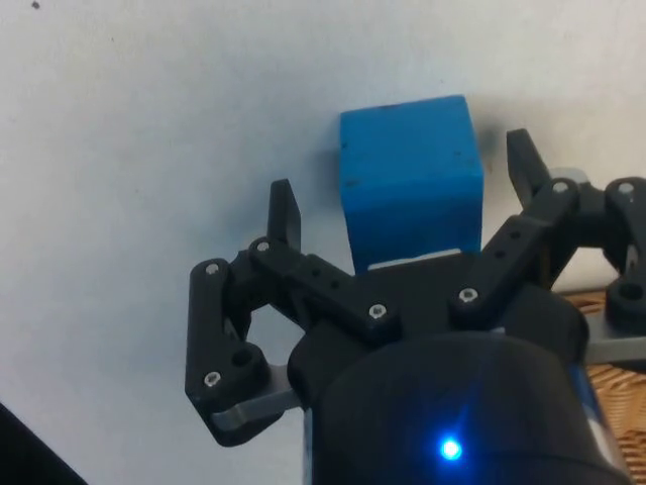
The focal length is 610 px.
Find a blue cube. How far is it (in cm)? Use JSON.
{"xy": [411, 166], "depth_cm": 21.9}
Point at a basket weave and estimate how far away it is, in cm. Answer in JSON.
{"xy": [620, 388], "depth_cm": 36.0}
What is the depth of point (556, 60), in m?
0.232
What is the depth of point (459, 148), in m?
0.220
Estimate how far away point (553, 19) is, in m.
0.221
